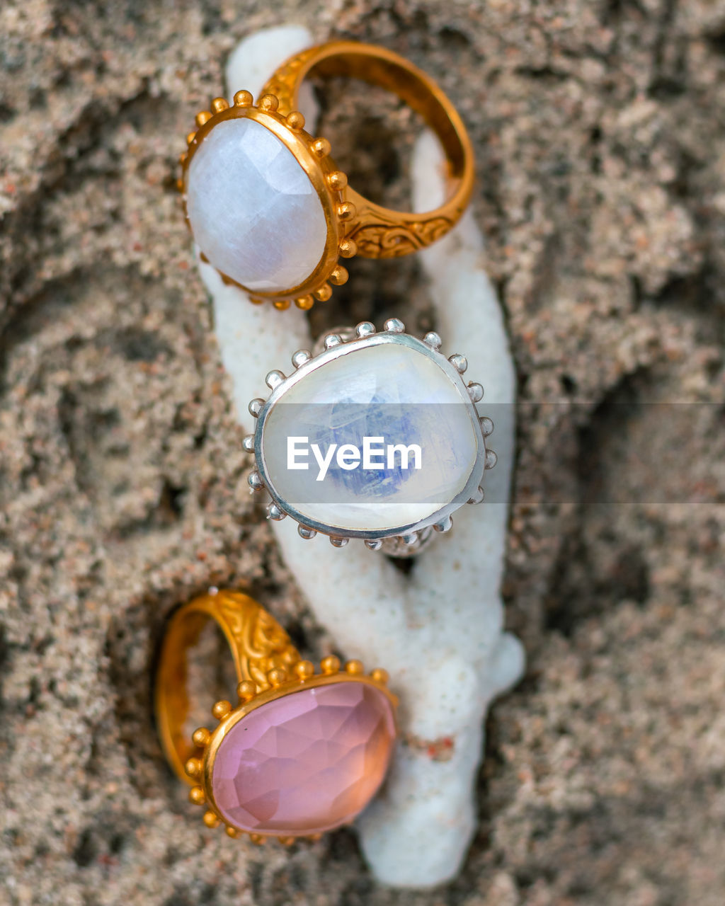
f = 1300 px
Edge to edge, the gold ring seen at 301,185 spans 2 centimetres.
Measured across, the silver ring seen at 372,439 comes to 2 centimetres.
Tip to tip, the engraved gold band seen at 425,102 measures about 2 centimetres.
